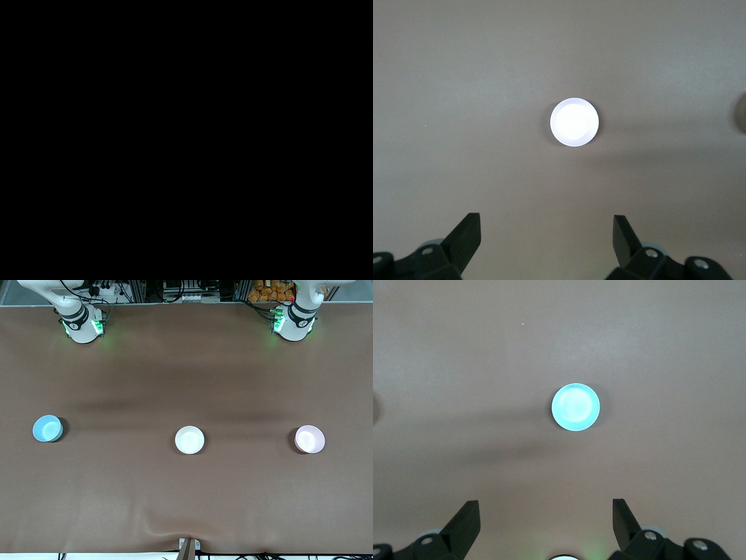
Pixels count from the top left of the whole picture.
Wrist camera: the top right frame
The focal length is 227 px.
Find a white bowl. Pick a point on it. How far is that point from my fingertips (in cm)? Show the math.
Where the fingertips would meet: pixel (547, 227), depth ≈ 16.4 cm
White bowl: pixel (574, 122), depth ≈ 59.4 cm
Ahead = object depth − fingertip depth = 59.4 − 16.4 = 43.0 cm
Right of the fingertips ≈ 4.6 cm
Down from the fingertips ≈ -11.5 cm
Straight-line distance = √(ahead² + right² + down²) = √(43.0² + 4.6² + (-11.5)²) = 44.7 cm
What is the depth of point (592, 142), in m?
0.606
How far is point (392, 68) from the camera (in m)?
0.596
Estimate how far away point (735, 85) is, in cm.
57.2
